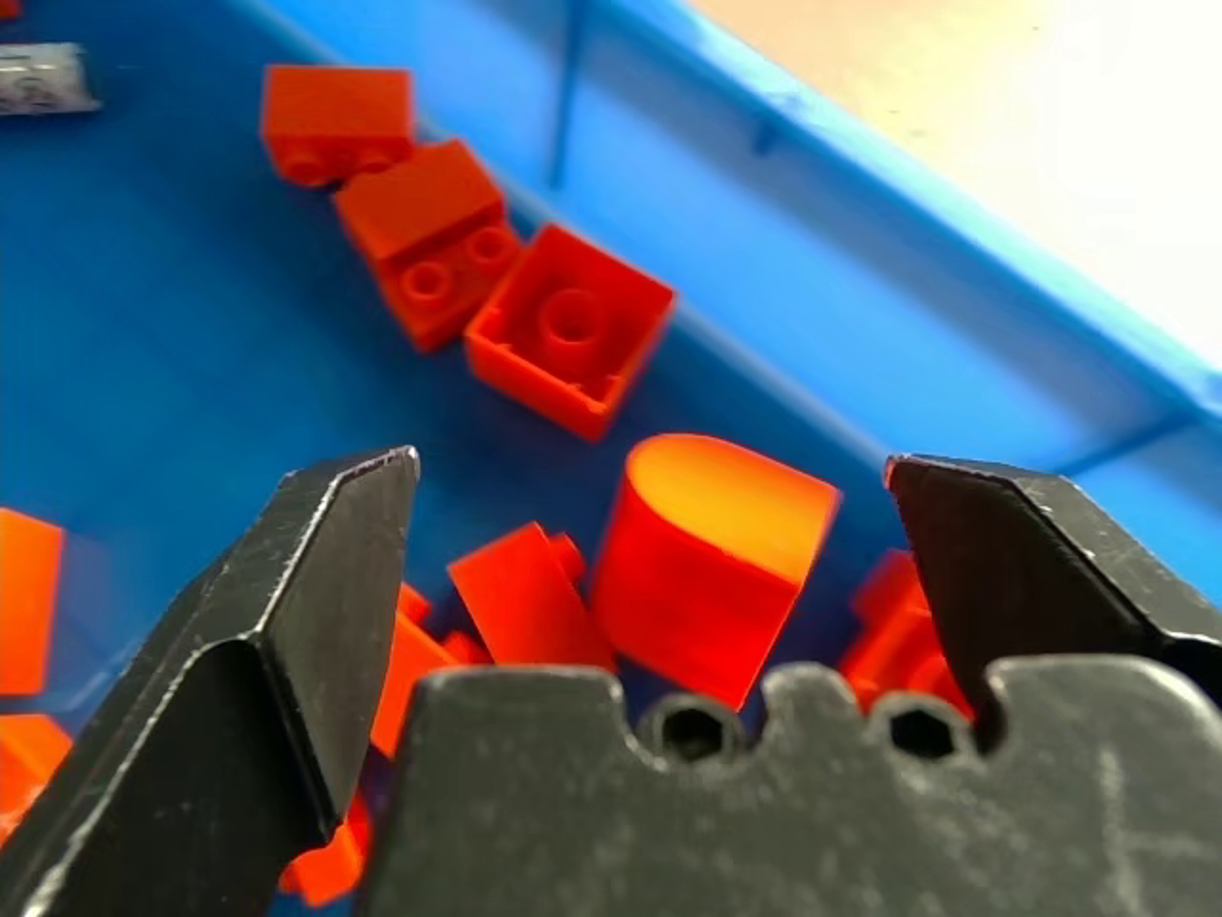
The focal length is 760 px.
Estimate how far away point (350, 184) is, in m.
0.17
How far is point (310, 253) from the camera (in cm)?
17.6
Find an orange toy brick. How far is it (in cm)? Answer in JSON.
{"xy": [569, 325], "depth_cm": 15.9}
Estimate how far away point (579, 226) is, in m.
0.18
